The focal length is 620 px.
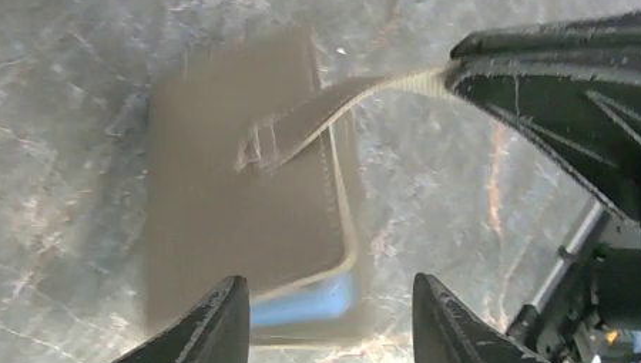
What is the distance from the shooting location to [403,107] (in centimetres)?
34.9

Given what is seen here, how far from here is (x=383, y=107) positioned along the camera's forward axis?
1.110 ft

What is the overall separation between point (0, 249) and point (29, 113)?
0.161ft

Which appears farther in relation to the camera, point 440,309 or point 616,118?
point 616,118

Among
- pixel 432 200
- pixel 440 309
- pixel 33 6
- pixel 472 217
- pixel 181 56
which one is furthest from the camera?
pixel 472 217

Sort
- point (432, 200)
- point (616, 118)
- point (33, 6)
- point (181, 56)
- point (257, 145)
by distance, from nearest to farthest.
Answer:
1. point (616, 118)
2. point (257, 145)
3. point (33, 6)
4. point (181, 56)
5. point (432, 200)

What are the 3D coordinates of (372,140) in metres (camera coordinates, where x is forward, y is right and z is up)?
(0.332, 0.028, 0.022)

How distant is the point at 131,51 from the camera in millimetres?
248

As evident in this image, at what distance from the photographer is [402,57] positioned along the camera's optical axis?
0.351m

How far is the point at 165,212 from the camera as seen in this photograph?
227mm

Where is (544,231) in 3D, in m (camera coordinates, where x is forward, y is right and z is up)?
(0.440, 0.162, -0.036)

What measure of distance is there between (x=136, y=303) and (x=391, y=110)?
0.571 ft

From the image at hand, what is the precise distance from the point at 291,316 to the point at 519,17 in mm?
323

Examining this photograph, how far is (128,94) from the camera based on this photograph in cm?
24.6

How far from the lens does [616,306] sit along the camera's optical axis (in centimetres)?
44.1

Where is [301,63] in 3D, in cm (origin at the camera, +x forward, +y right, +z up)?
(21.3, -0.6, 4.0)

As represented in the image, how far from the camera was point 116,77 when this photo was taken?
24.4cm

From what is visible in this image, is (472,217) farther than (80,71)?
Yes

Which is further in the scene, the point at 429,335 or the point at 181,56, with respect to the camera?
the point at 181,56

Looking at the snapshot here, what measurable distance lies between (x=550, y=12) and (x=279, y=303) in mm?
367

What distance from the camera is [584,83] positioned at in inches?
6.27

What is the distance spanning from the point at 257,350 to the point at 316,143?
0.419 feet

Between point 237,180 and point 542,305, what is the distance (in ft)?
1.014
